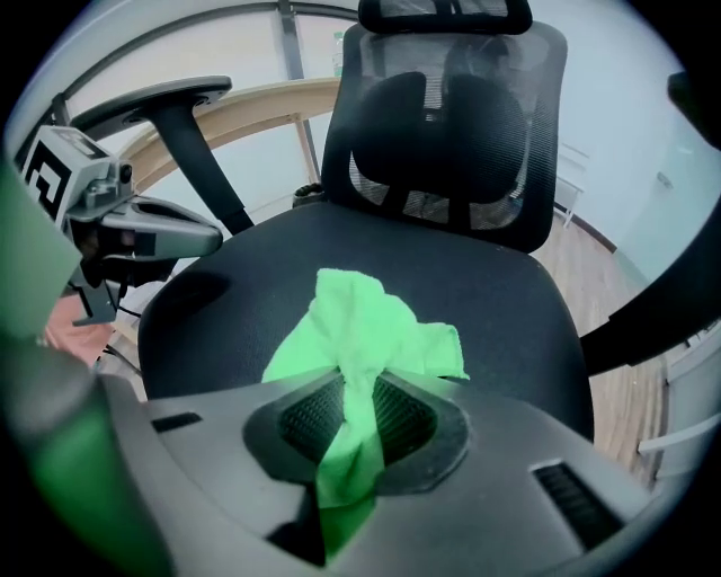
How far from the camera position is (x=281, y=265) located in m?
0.20

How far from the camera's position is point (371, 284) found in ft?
0.41

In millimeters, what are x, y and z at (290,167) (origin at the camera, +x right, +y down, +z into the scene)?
(-588, -973, 1180)

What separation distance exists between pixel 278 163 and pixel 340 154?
1214 millimetres

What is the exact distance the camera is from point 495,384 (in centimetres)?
9.5

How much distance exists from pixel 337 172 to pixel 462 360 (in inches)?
16.13

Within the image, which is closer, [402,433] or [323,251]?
[402,433]

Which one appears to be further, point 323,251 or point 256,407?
point 323,251

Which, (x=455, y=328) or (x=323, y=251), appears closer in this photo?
(x=455, y=328)

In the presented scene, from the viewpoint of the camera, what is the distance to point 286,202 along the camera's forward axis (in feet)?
4.29

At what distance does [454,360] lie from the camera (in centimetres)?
12.6

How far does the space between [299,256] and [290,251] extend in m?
0.02

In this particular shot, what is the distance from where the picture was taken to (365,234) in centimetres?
25.3

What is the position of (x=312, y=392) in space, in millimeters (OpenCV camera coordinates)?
(-24, 53, 73)

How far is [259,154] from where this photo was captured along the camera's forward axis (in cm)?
97.0

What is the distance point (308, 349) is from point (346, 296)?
0.05 m

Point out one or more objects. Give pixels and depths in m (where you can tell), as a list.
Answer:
- chair seat (507, 304): 0.141 m
- green cloth (363, 322)

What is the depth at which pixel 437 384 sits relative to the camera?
7.5 cm
